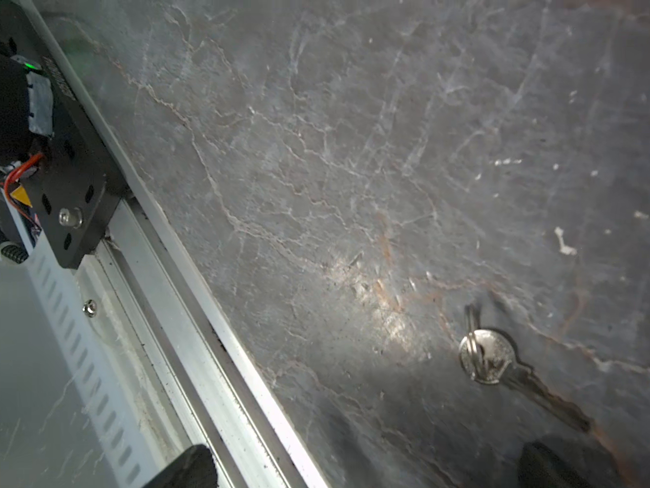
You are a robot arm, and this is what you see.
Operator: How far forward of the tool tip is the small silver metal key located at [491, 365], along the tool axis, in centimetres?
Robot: About 1.8 centimetres.
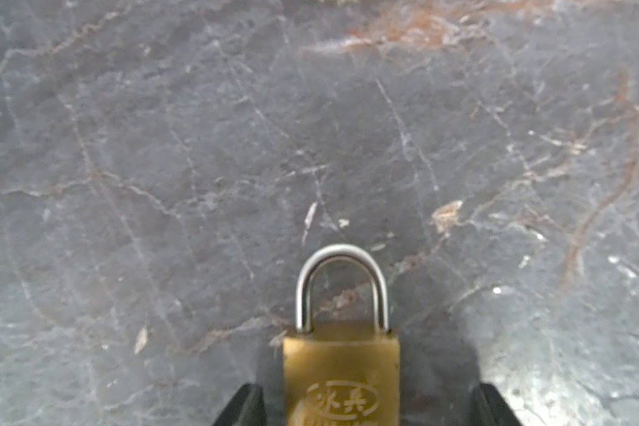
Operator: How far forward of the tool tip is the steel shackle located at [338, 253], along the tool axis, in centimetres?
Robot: About 1.7 centimetres.
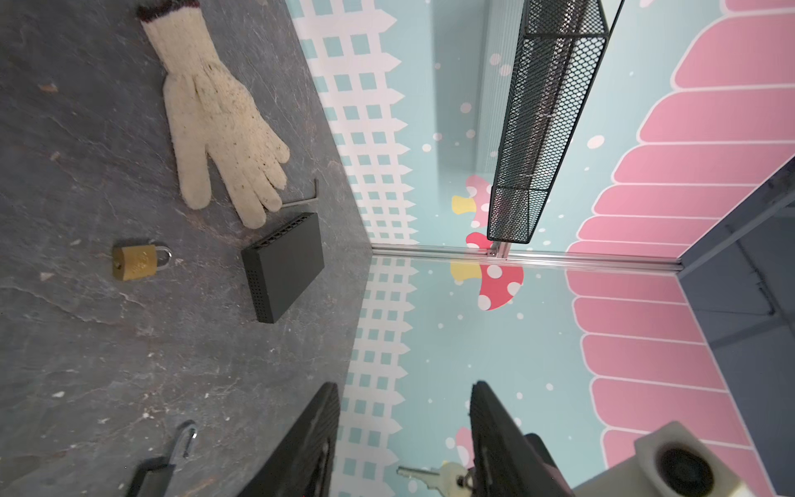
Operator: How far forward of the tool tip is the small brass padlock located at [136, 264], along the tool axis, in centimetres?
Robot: About 13.0 centimetres.
